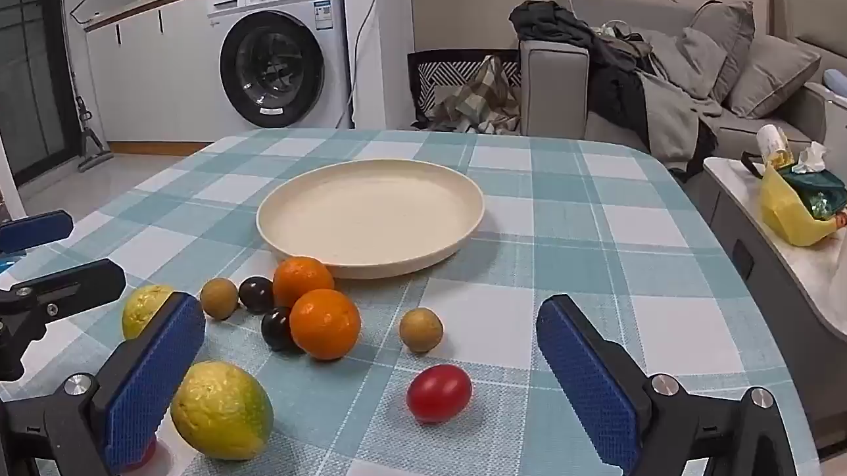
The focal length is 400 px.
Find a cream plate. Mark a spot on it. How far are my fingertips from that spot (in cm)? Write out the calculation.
Where the fingertips would meet: pixel (374, 297), depth ≈ 12.9 cm
Cream plate: pixel (368, 217), depth ≈ 37.6 cm
Ahead = object depth - fingertip depth = 37.6 - 12.9 = 24.7 cm
Right of the fingertips ≈ -0.3 cm
Down from the fingertips ≈ -0.7 cm
Straight-line distance = √(ahead² + right² + down²) = √(24.7² + (-0.3)² + (-0.7)²) = 24.7 cm
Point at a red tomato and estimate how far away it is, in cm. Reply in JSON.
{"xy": [441, 389], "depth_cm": 17.1}
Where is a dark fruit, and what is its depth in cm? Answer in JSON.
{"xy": [277, 321], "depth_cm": 22.9}
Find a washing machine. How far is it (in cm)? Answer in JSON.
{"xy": [277, 27], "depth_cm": 153.6}
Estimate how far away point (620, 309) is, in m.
0.230
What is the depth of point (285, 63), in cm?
178.2
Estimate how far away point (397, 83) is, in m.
1.889
